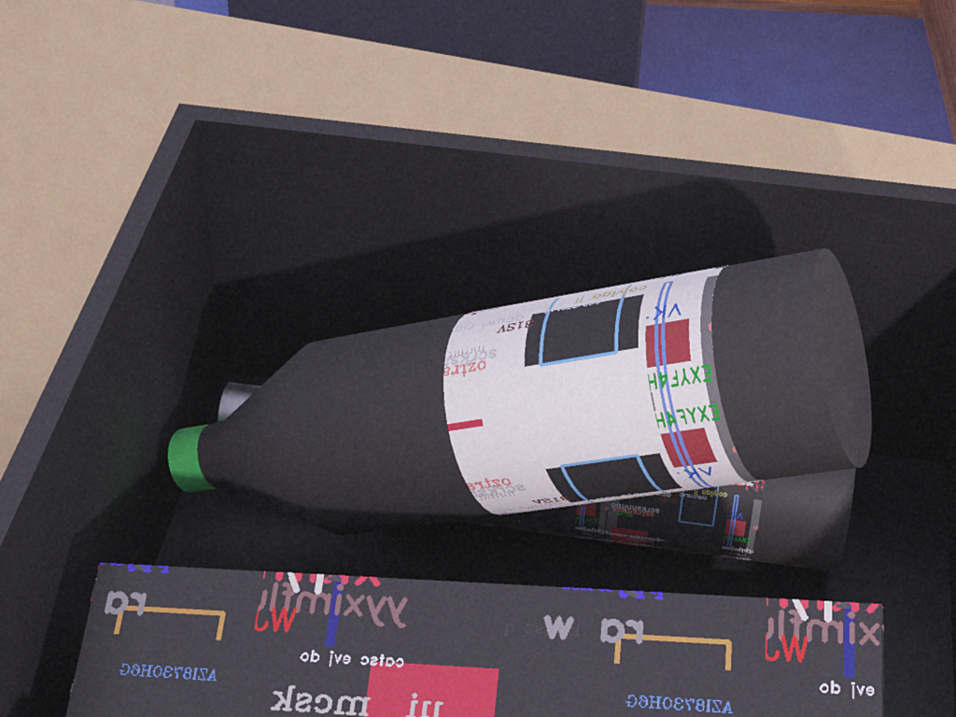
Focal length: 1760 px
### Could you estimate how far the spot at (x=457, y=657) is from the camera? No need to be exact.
65 cm.

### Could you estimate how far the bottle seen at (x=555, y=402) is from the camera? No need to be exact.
70 cm.

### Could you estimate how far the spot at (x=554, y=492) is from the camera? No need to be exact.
72 cm.

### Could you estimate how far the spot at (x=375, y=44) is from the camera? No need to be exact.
116 cm.

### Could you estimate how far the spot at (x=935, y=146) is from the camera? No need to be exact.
109 cm.

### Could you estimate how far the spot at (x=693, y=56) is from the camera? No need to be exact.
242 cm.

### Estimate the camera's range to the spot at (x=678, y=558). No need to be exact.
85 cm.

